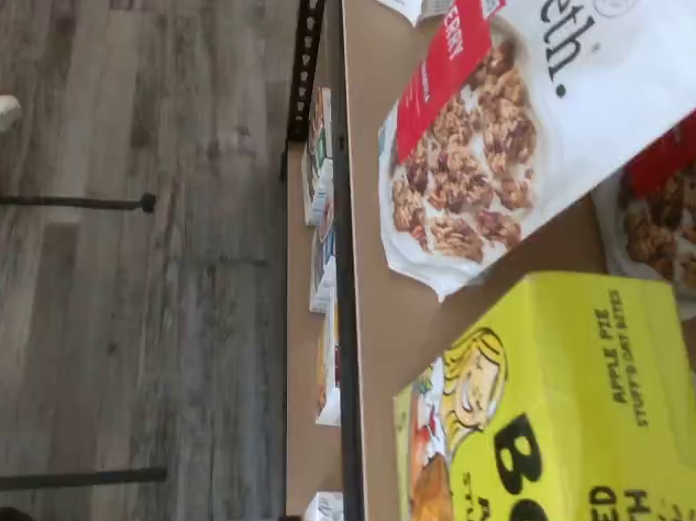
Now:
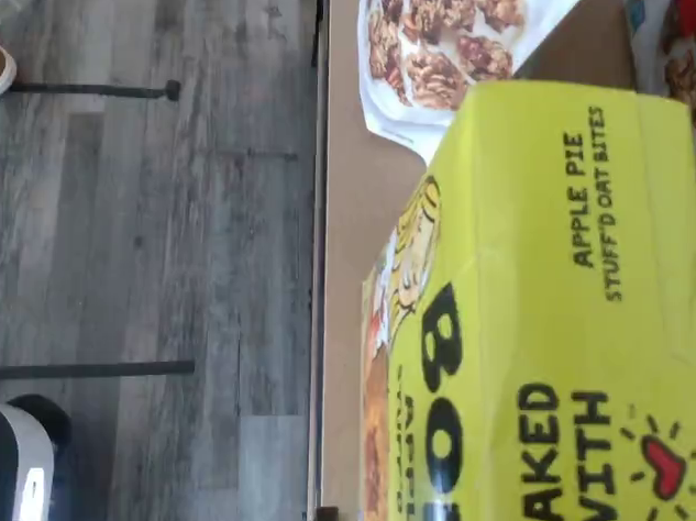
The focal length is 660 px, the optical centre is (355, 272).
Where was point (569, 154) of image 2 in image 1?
[600, 324]
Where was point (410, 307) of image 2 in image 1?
[475, 427]
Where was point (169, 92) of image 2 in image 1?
[145, 205]
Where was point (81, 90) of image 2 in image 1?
[57, 203]
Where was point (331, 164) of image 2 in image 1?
[362, 297]
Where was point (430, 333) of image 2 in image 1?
[505, 449]
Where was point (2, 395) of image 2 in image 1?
out of view
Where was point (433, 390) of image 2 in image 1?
[514, 493]
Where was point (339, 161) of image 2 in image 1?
[368, 294]
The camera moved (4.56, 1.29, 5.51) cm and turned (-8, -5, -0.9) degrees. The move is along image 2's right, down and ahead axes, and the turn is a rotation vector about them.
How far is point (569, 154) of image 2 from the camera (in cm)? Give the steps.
Same point in image 1: (600, 324)
Lens distortion: small
Without the rotation = (600, 324) rotated by (8, 5, 0.9) degrees = (667, 236)
Parallax in x = 667 − 569 = 98 px
Pixels from centre = 667 − 355 = 312 px
Depth = (focal length × move right − pixels from centre × move ahead) ÷ parallax = (660 × 4.56 − 312 × 5.51) ÷ 98 = (3009.6 − 1719.12) ÷ 98 = 1290.48 ÷ 98 = 13.2 cm
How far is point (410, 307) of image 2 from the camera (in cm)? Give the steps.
Same point in image 1: (475, 427)
Lens distortion: small
Without the rotation = (475, 427) rotated by (8, 5, 0.9) degrees = (530, 337)
Parallax in x = 530 − 410 = 120 px
Pixels from centre = 530 − 355 = 175 px
Depth = (focal length × move right − pixels from centre × move ahead) ÷ parallax = (660 × 4.56 − 175 × 5.51) ÷ 120 = (3009.6 − 964.25) ÷ 120 = 2045.35 ÷ 120 = 17.0 cm
